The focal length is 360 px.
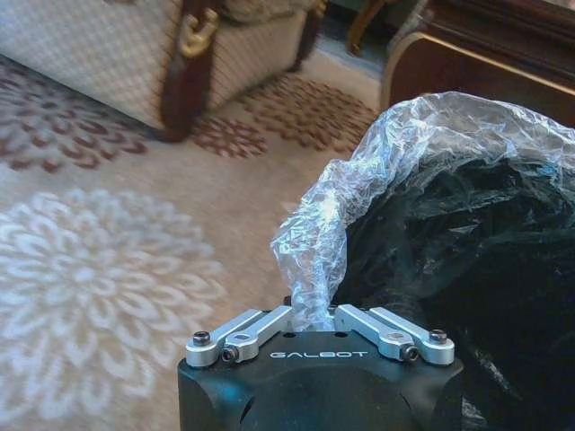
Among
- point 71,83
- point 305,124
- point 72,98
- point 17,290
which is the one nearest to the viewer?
point 17,290

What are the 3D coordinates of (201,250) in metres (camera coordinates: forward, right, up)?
(0.689, -0.170, -0.059)

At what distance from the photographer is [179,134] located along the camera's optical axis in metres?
0.914

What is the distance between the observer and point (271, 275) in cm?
68.7

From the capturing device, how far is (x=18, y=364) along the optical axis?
467 mm

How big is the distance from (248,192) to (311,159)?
10.82 inches

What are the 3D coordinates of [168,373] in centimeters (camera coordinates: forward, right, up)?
(50.7, -17.3, -21.9)

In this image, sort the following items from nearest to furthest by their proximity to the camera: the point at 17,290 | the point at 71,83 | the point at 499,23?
the point at 17,290 → the point at 499,23 → the point at 71,83

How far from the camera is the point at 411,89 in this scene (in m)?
0.744

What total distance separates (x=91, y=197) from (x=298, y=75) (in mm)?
1094

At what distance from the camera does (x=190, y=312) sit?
58.6cm

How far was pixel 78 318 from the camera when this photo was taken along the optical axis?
0.532 metres

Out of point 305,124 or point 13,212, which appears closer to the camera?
point 13,212

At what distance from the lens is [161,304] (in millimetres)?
583

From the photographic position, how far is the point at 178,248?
68.0 centimetres

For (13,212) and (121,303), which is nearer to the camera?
(121,303)

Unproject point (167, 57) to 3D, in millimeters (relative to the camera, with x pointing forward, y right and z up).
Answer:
(761, -263, 353)

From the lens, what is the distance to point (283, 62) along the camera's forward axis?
136.2 cm

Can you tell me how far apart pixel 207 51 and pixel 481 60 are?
589 millimetres

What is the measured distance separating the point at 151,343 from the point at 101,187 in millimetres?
382

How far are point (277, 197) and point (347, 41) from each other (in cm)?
173.9

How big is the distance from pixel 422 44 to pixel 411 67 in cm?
4.7

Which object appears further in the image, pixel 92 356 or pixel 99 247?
pixel 99 247
